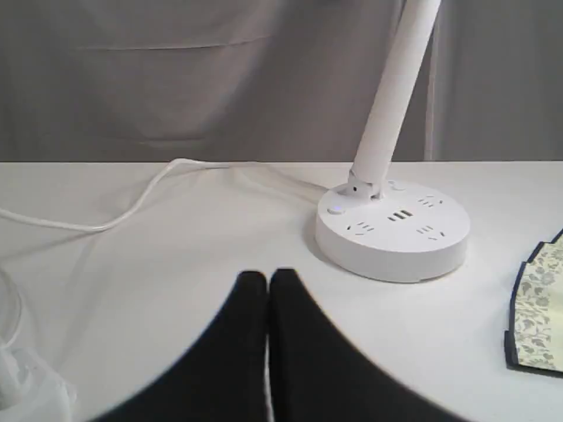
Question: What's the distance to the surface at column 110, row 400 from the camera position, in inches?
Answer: 14.0 inches.

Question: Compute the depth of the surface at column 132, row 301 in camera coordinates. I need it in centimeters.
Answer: 44.5 centimeters.

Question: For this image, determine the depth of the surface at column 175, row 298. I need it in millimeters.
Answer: 449 millimeters.

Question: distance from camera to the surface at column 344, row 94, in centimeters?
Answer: 138.0 centimeters.

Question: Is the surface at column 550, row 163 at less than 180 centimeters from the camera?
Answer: Yes.

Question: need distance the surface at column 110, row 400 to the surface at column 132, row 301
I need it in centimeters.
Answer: 10.2 centimeters.

